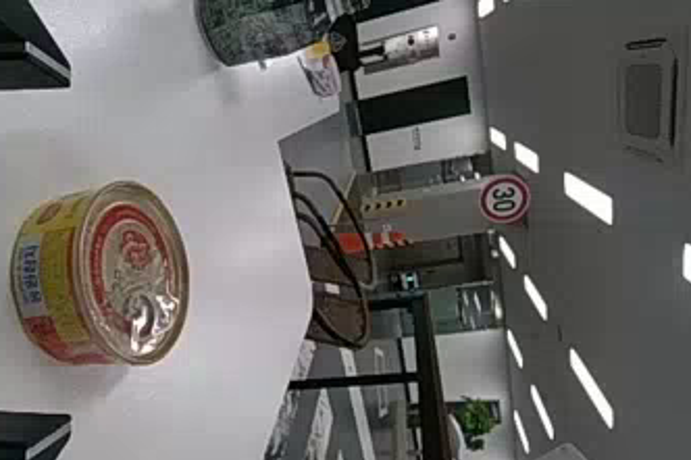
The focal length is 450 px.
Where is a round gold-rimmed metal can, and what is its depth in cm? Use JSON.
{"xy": [98, 259], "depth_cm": 16.5}
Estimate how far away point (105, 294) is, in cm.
16.6
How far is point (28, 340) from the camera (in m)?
0.16
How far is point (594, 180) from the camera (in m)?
4.10
